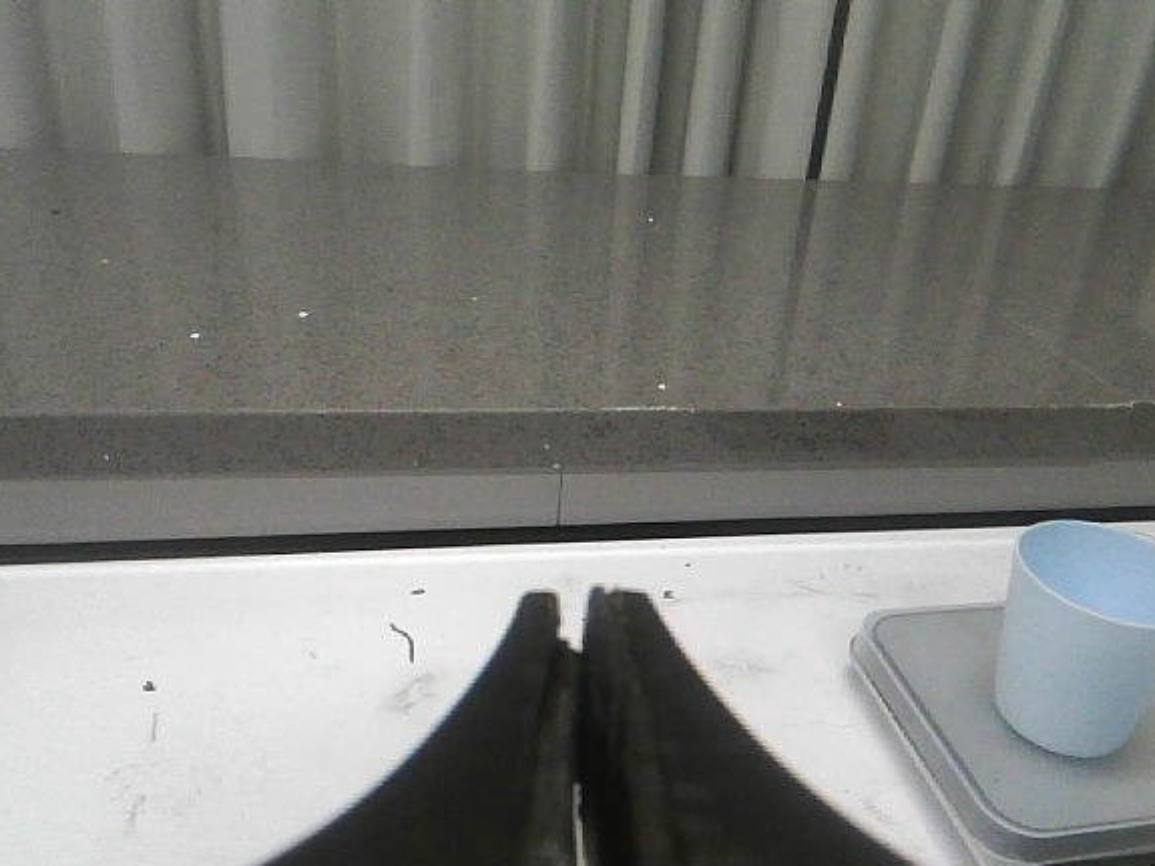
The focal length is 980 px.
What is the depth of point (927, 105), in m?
1.197
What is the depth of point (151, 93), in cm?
106.8
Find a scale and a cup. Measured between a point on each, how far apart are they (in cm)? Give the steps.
Scale: pixel (1103, 852), depth ≈ 40.3 cm
Cup: pixel (1073, 702), depth ≈ 41.1 cm
Offset across the image ≈ 5.9 cm
Depth offset = 41.1 - 40.3 = 0.8 cm
Total distance = √(offset across the image² + depth offset²) = √(5.9² + 0.8²) = 6.0 cm
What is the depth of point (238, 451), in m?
0.559
